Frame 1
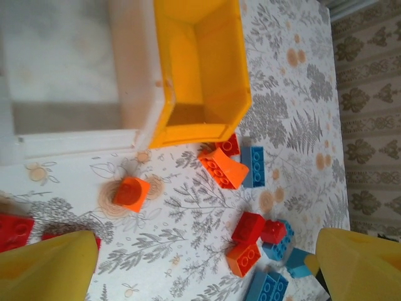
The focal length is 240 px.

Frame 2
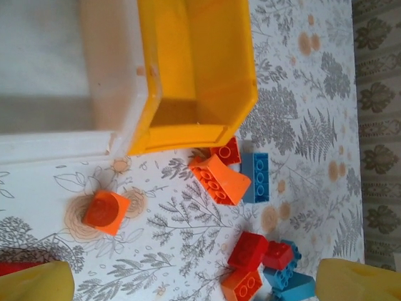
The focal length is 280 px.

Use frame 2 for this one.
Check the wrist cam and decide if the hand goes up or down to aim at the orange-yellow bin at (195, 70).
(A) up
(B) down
(A) up
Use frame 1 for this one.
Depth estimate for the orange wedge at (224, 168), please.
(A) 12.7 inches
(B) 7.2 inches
(A) 12.7 inches
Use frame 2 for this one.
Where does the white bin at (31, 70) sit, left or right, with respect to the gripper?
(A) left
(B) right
(A) left
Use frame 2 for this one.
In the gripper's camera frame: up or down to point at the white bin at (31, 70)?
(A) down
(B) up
(B) up
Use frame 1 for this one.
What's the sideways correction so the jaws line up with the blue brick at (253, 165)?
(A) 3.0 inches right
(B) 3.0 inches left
(A) 3.0 inches right
